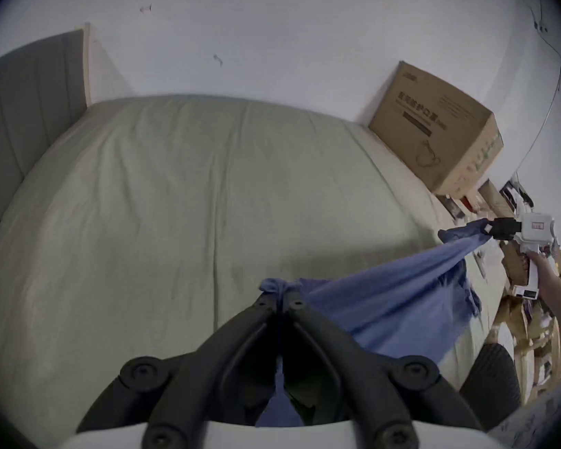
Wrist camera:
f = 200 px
depth reading for the spot at (113, 281) (metres):
0.191
range to the spot at (276, 130) (metres):
0.580
est. distance the spot at (250, 254) to the spot at (246, 224) (metres):
0.056
the spot at (415, 151) camera range (metres):
0.780
farther target (the spot at (246, 224), the spot at (278, 83)):
spot at (278, 83)
